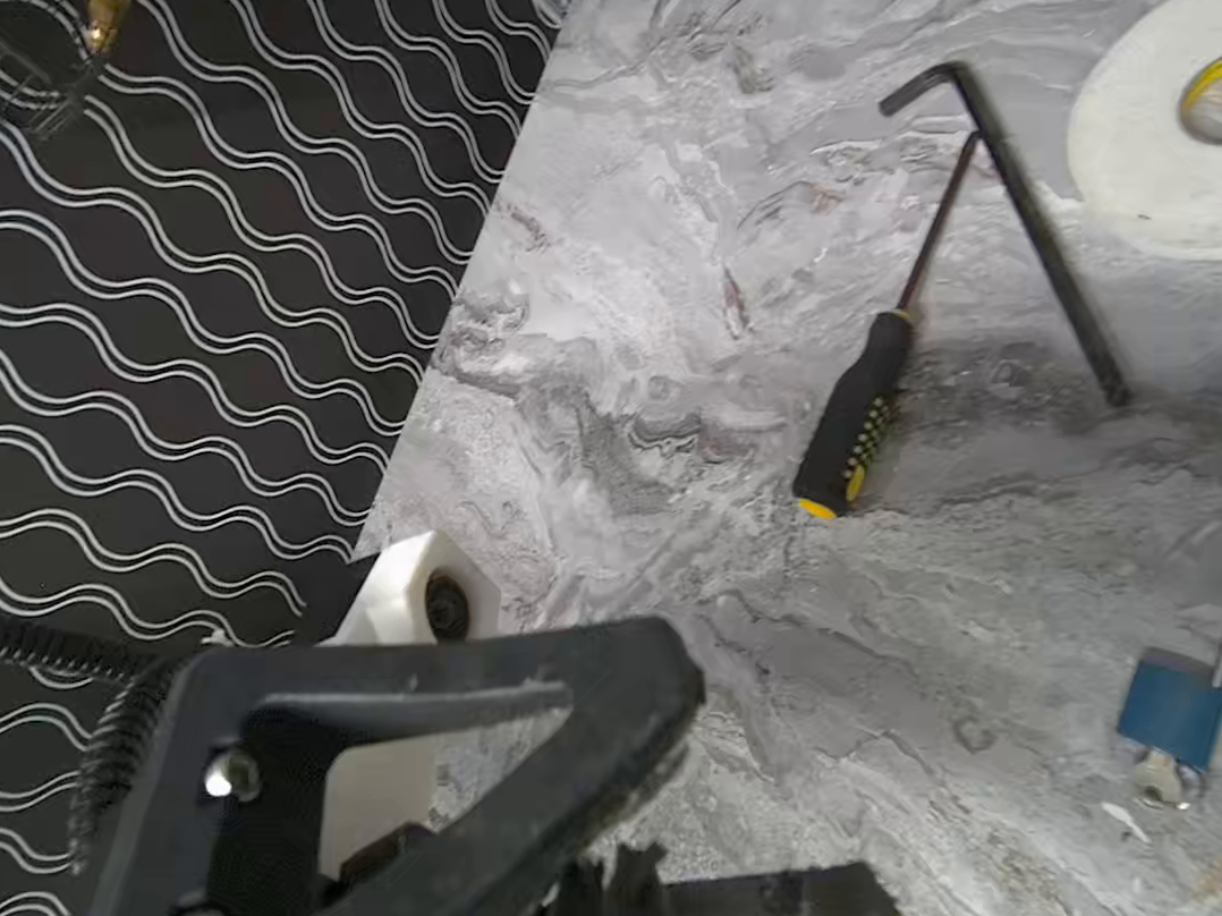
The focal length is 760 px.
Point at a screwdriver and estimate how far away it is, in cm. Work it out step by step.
Location: (854, 418)
Opposite edges: (815, 514), (974, 132)
Size in pixels = √((974 − 815)² + (514 − 132)²) = 414 px
Physical size ≈ 19.3 cm
Depth = focal length × physical size / size in pixels = 760 × 19.3 / 414 = 35.4 cm
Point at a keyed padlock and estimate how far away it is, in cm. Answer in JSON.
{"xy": [1179, 702], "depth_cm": 24.1}
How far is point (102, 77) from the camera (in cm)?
50.7
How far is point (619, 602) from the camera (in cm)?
41.5
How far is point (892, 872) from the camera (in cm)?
28.7
